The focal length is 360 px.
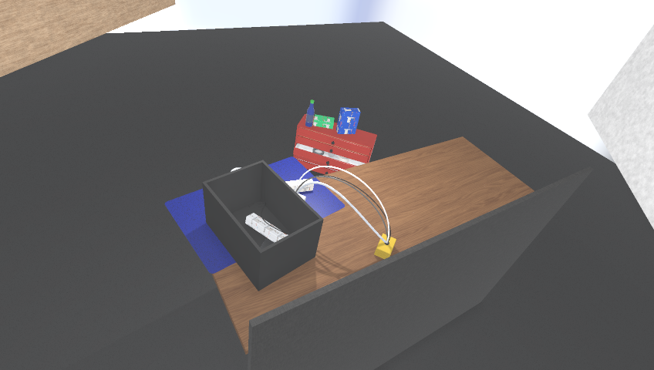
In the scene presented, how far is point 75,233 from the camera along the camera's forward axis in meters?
2.41

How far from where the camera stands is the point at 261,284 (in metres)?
1.25

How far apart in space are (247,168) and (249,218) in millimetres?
202

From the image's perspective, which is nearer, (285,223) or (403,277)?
(403,277)

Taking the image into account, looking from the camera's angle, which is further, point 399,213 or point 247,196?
point 399,213

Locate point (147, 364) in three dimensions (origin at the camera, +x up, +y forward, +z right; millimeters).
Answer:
(-946, 1893, -942)

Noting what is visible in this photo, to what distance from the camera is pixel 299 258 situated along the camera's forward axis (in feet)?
4.34

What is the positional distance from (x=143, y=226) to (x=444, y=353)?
7.119 ft

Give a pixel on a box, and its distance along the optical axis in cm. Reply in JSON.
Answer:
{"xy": [264, 227], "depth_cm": 141.1}

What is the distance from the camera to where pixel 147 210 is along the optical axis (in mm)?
2643

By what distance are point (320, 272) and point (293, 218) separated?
23.1 centimetres

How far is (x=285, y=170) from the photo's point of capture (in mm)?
1761

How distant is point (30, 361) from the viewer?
1.82 meters

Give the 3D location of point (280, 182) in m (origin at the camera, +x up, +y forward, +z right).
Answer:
(0.010, 1.384, -0.179)

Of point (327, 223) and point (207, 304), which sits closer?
point (327, 223)

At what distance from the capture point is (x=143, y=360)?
6.255ft

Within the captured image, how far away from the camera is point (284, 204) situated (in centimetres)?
142.6

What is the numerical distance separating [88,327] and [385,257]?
5.632ft
